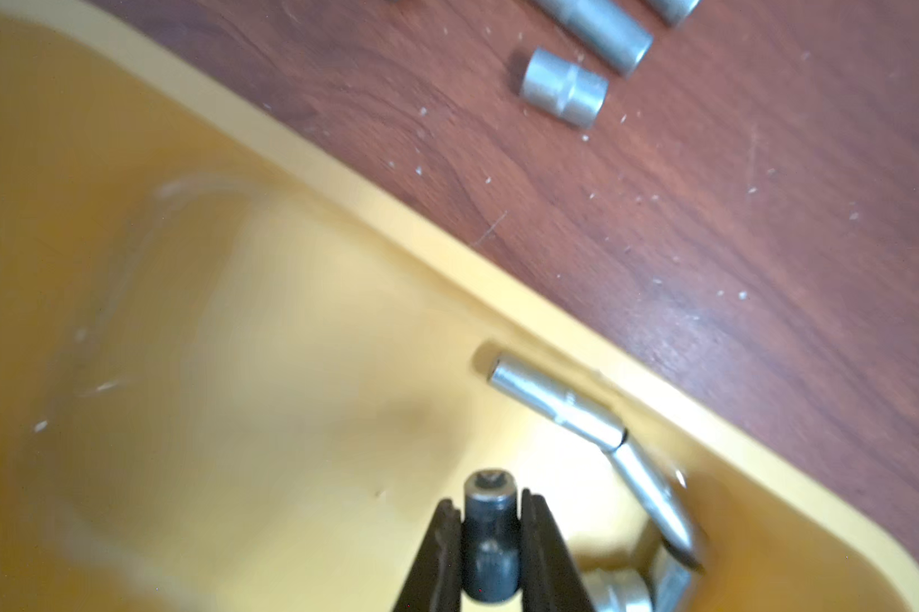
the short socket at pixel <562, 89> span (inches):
0.9
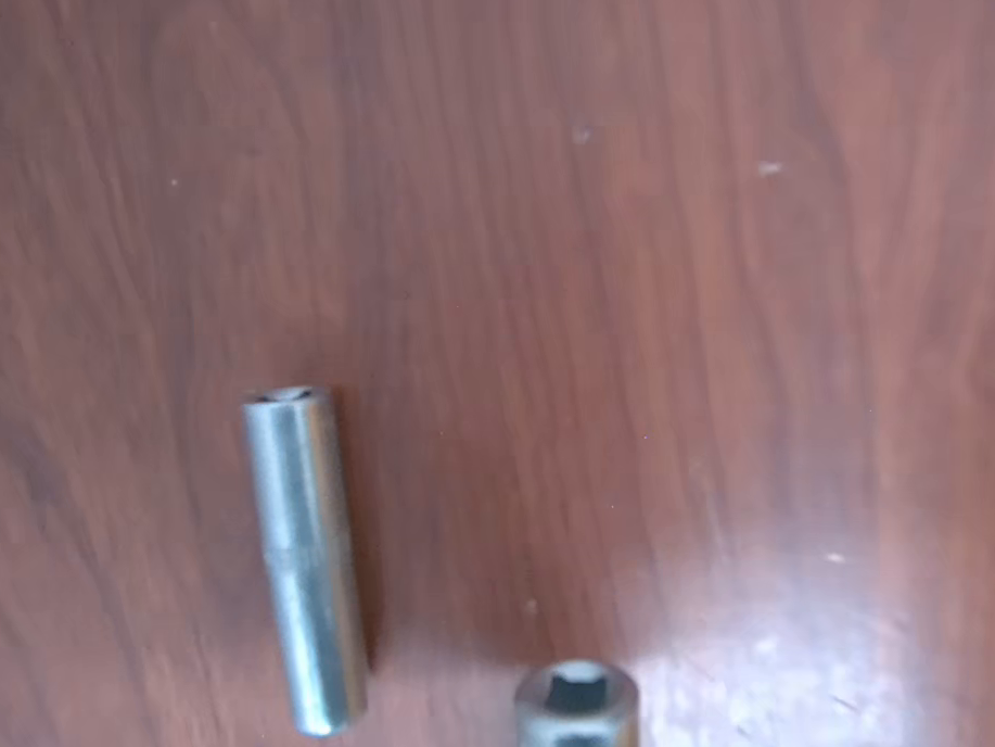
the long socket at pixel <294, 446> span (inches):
2.0
